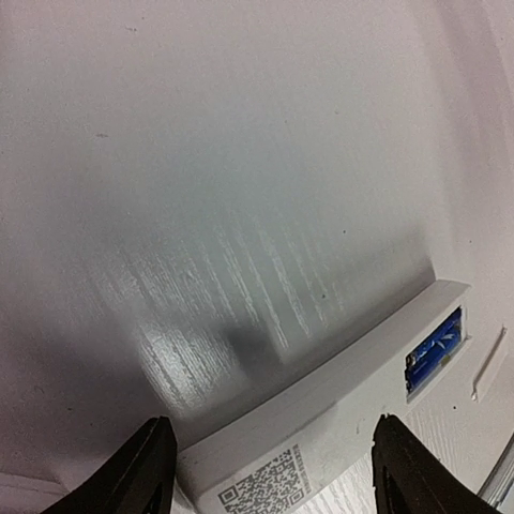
Give me the fingertip distance to the QR code at 278,484. In millimeters, please. -> Measured at the fingertips, my distance to the QR code at 278,484 is 17 millimetres.
